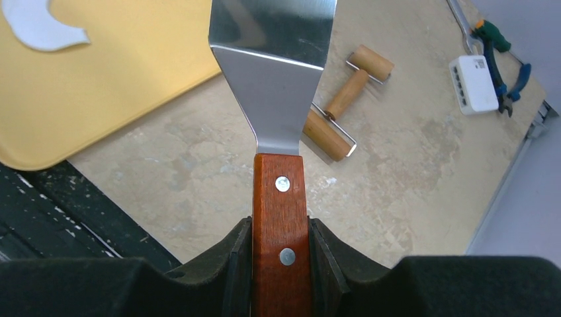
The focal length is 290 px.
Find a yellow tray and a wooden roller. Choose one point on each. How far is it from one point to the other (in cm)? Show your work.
Yellow tray: pixel (77, 90), depth: about 32.0 cm
Wooden roller: pixel (318, 131), depth: about 38.1 cm
Gap in the image plane: about 28.2 cm
Depth gap = 38.1 - 32.0 = 6.1 cm
Straight-line distance = sqrt(gap in the image plane^2 + depth gap^2) = sqrt(28.2^2 + 6.1^2) = 28.9 cm
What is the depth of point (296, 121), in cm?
15.0
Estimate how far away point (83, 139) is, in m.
0.315
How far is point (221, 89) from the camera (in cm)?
37.6
